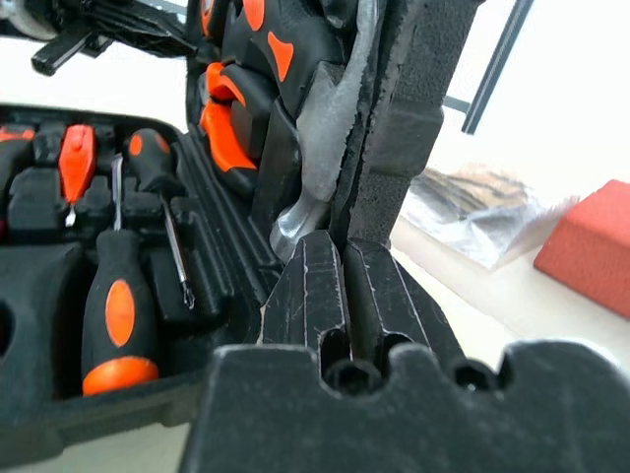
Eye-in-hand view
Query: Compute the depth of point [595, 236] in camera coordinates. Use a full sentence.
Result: The depth of point [595, 236] is 10.9 inches.
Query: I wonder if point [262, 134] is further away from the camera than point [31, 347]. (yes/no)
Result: yes
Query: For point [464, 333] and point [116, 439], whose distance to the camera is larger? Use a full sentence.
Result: Between point [116, 439] and point [464, 333], the one that lies farther from the camera is point [464, 333].
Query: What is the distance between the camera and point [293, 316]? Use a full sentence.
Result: Judging by eye, point [293, 316] is 2.6 inches from the camera.
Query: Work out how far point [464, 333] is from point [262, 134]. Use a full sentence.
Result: The distance of point [464, 333] from point [262, 134] is about 6.0 inches.
